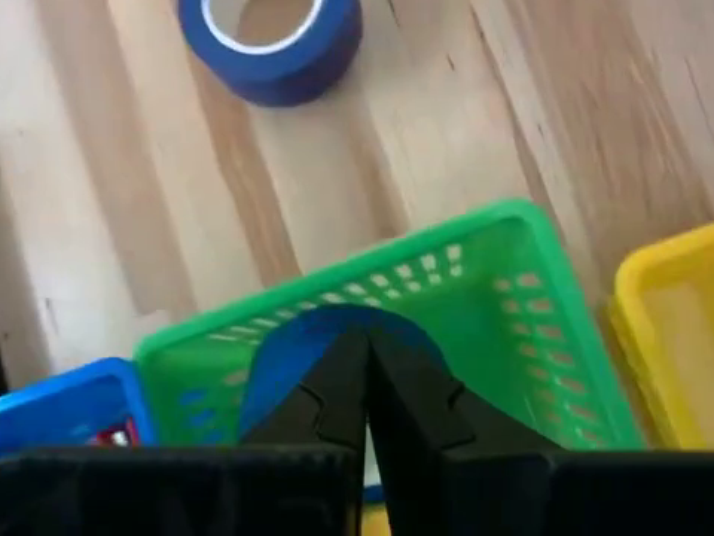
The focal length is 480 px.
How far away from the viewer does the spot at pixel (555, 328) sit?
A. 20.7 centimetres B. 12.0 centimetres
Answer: B
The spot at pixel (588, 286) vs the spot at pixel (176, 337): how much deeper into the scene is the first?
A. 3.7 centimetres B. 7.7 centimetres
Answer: A
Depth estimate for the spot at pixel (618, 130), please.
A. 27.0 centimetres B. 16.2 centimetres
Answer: B
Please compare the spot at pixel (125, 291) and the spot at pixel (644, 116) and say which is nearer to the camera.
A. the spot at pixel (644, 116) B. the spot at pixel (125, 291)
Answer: A
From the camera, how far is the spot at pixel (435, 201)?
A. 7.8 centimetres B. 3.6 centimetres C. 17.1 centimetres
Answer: C
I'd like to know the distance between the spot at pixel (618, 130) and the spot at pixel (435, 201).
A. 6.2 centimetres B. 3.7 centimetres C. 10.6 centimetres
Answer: A
